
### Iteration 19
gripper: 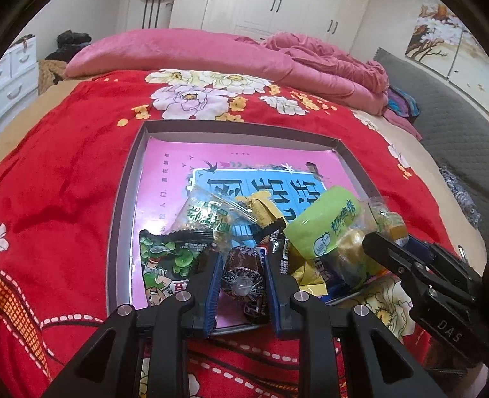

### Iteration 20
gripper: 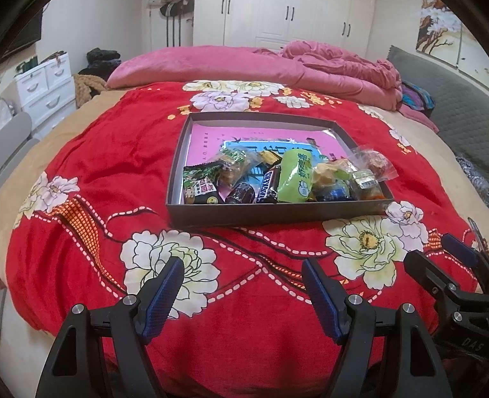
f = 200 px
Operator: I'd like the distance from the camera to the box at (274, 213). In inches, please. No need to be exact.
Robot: approximately 8 inches
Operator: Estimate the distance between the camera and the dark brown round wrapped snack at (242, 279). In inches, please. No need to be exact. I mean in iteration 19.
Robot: approximately 4 inches
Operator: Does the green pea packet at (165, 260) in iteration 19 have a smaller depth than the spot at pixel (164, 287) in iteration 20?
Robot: no
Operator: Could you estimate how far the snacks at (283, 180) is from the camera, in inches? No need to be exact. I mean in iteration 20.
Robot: approximately 8 inches
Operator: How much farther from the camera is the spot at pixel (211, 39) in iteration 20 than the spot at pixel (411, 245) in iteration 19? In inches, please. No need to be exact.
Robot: 70 inches
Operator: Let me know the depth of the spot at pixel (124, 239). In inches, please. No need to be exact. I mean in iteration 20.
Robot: approximately 7 inches
